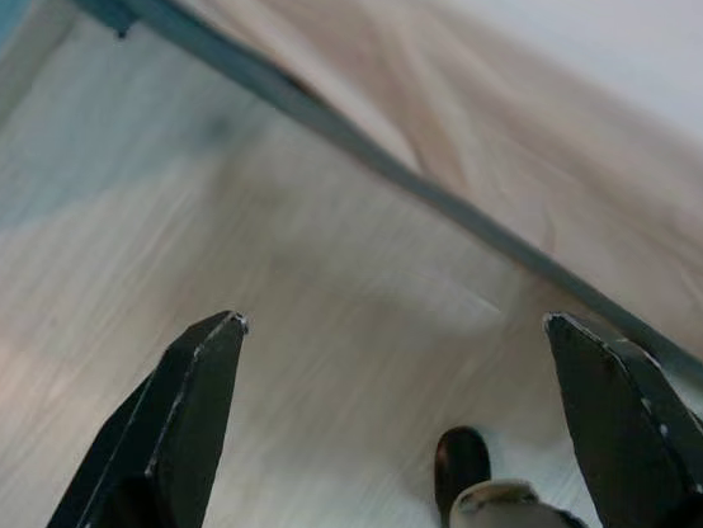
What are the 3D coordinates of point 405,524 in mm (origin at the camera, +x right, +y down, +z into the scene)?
(66, 321, 644)

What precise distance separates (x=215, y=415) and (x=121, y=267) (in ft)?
2.166

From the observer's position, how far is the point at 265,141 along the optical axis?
0.687m

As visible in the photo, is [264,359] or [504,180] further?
[264,359]

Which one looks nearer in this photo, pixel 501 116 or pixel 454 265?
pixel 501 116

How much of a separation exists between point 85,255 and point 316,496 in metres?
0.437

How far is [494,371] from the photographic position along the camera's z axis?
2.125 ft

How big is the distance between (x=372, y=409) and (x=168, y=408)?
23.76 inches

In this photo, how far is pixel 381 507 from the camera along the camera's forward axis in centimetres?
64.7

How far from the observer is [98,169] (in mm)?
702

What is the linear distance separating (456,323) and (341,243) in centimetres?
17.8

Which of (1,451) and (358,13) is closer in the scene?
(358,13)

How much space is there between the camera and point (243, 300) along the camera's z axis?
0.676 m

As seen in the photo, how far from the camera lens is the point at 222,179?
27.09 inches

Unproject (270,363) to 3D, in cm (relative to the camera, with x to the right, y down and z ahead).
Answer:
(-10.3, 12.7, 66.7)

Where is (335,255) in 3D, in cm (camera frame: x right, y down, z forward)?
(-2.1, -1.1, 67.1)

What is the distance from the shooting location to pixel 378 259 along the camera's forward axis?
66.6cm

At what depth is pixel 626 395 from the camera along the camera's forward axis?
8.0 cm

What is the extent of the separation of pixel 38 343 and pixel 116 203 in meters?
0.213

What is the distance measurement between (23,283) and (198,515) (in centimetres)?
75.1

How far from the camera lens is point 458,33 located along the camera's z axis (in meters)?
0.261
